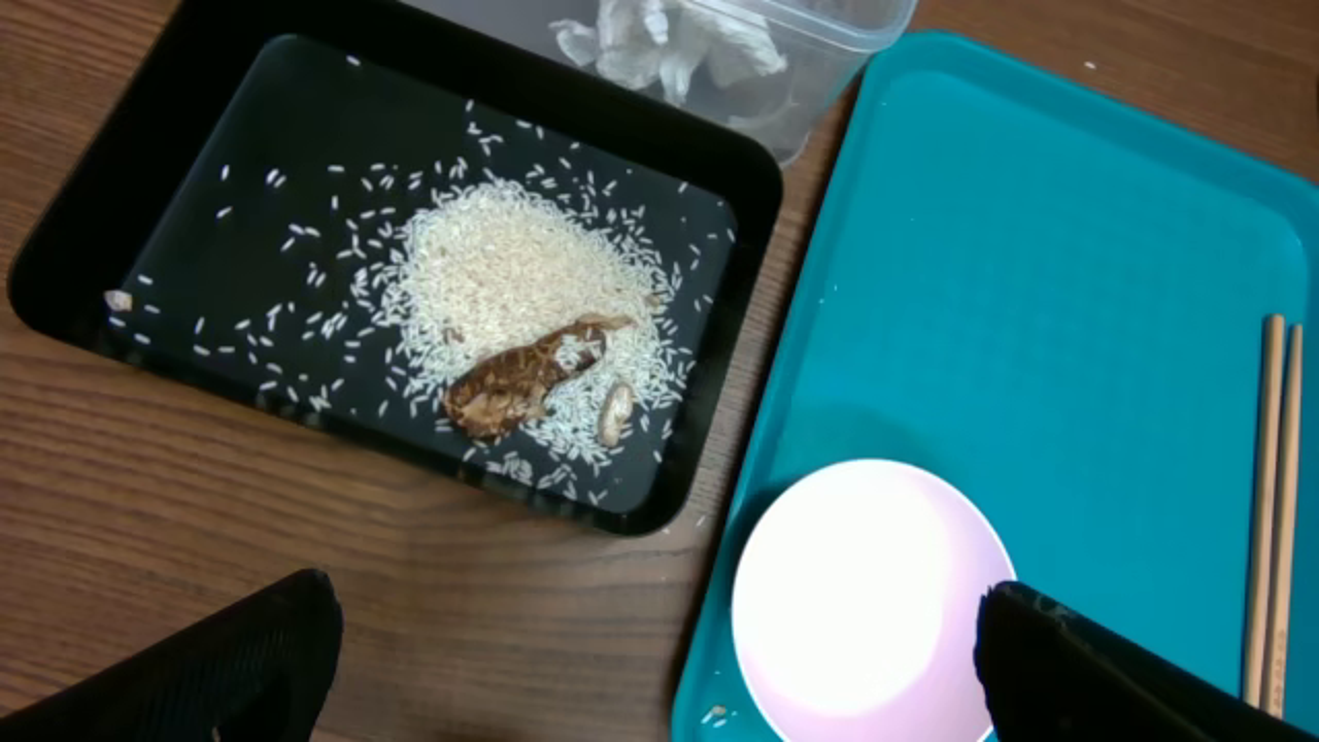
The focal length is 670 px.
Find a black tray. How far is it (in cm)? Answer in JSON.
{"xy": [299, 85], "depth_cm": 31.6}
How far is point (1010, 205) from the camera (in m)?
0.36
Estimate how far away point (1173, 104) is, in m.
0.40
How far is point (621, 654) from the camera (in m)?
0.29
